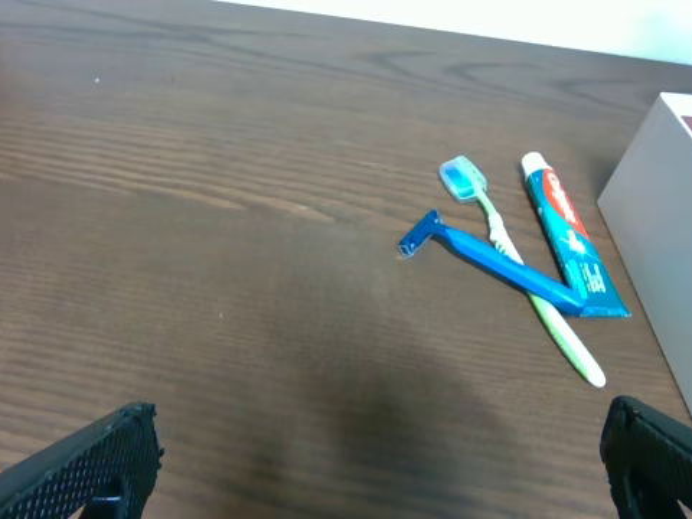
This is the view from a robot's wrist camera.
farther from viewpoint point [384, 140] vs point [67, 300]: point [384, 140]
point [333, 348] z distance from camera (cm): 25.2
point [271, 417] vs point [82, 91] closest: point [271, 417]
